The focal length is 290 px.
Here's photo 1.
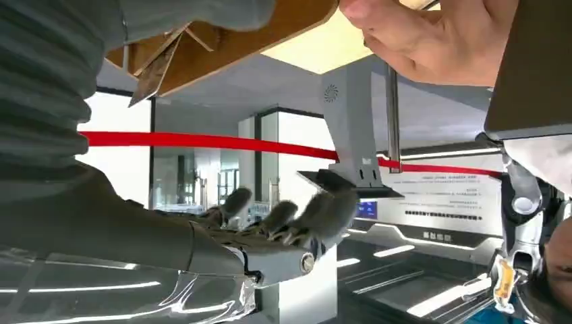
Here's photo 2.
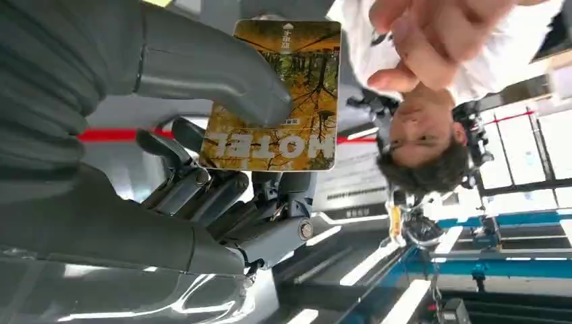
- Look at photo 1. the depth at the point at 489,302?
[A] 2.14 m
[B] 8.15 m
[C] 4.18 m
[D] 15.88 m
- C
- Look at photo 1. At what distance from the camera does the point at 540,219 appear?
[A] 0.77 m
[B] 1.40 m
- B
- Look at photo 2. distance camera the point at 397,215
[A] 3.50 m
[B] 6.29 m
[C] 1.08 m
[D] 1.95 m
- D
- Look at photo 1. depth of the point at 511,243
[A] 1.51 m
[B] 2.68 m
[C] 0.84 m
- A
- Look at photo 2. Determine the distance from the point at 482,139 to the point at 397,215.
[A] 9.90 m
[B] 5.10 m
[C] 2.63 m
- C
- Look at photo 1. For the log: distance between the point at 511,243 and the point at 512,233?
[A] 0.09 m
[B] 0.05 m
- B
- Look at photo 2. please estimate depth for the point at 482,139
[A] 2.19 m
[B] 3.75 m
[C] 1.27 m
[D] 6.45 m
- B
